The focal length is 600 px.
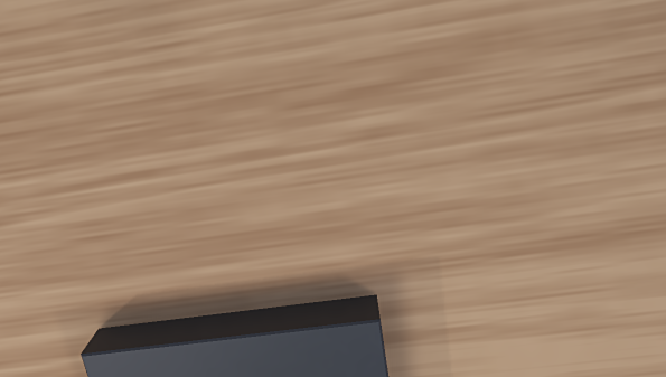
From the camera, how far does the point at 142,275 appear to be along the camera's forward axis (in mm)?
246

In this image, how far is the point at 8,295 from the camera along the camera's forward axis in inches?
9.81

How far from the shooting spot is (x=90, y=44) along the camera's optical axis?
0.217 m

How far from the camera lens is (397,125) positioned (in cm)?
22.6

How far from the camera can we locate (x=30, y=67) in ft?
0.720

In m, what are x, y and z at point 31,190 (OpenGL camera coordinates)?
(-0.122, -0.001, -0.235)

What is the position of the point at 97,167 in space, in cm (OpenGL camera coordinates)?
(-9.3, 0.8, -23.1)

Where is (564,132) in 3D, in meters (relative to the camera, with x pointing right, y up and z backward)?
(0.085, 0.021, -0.227)

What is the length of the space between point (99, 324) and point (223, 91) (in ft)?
0.385

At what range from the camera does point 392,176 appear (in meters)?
0.232

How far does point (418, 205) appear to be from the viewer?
9.29 inches

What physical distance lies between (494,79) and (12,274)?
0.210 m

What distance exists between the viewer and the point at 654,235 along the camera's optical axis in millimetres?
239

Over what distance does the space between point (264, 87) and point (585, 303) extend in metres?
0.155

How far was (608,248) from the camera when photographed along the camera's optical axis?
0.791ft
